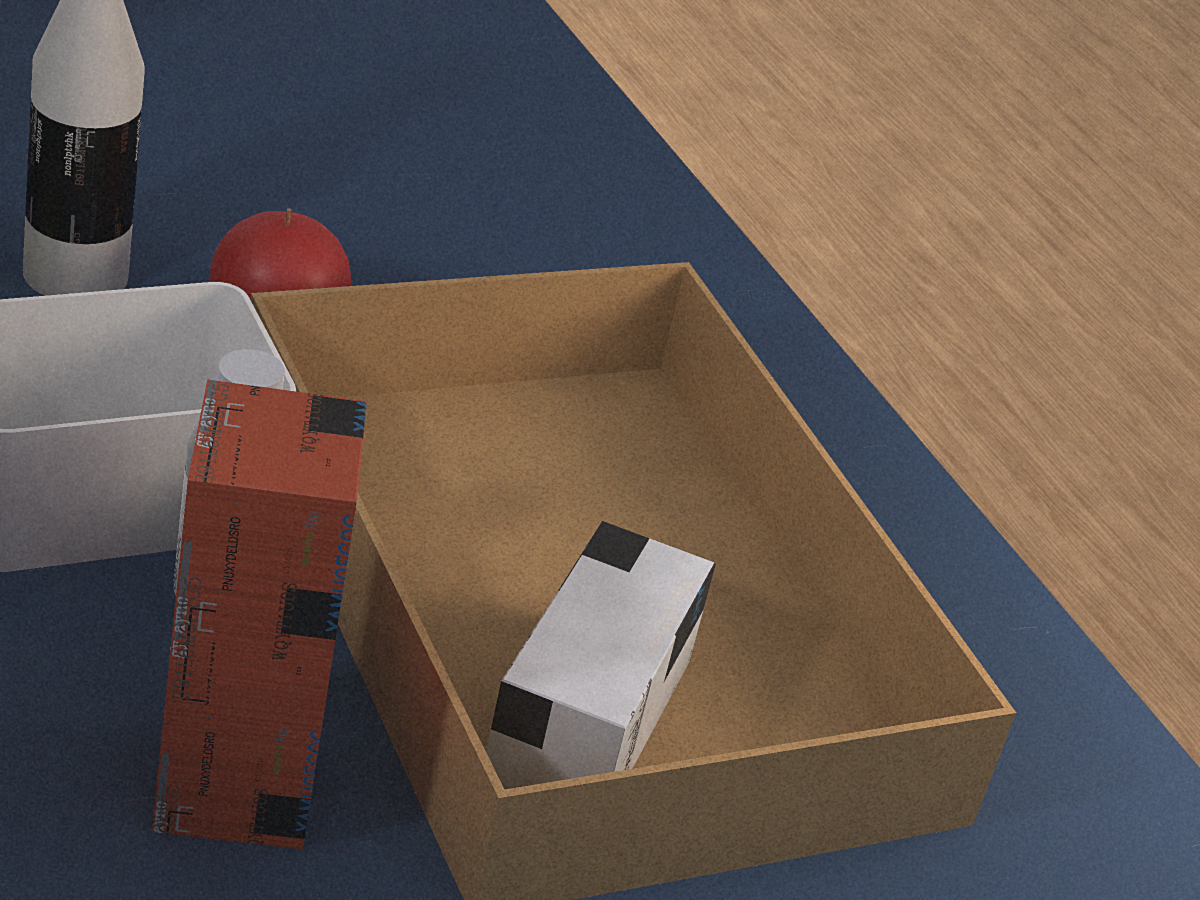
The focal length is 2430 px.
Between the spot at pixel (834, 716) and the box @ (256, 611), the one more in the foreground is the box @ (256, 611).
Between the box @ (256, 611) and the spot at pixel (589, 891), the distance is 0.21 metres.
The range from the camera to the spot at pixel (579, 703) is 1.09 metres.
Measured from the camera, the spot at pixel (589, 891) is 1.09 metres away.
